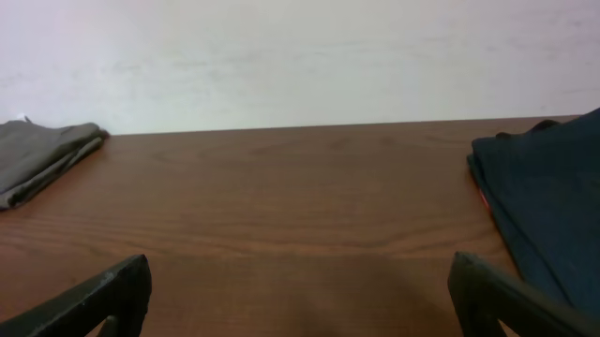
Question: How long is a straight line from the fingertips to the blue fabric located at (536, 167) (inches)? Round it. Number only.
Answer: 17

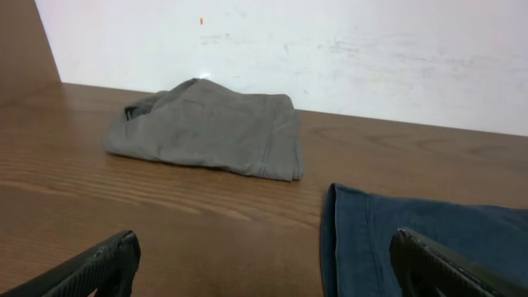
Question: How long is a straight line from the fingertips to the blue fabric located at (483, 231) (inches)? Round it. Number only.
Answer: 13

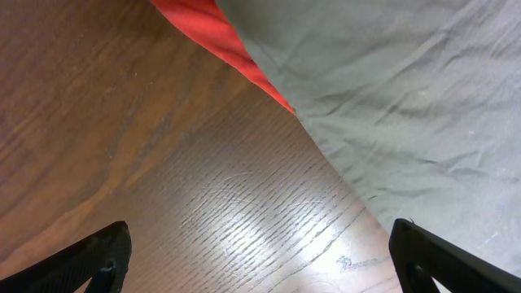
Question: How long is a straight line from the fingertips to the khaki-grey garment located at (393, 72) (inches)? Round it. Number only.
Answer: 7

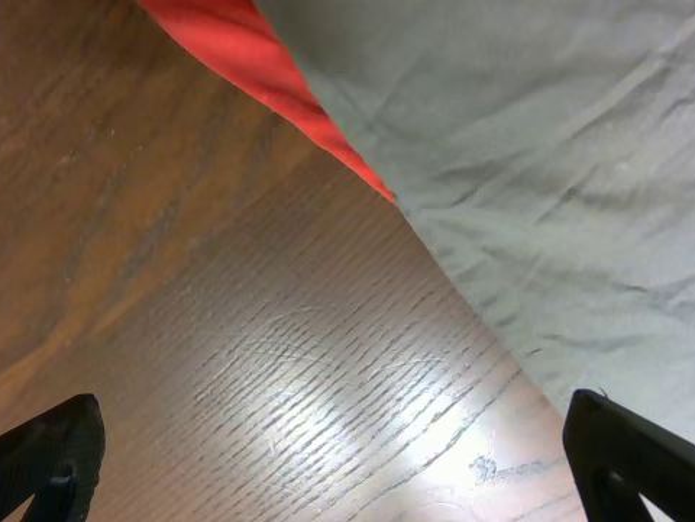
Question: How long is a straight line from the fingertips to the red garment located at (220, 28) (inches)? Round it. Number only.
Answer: 6

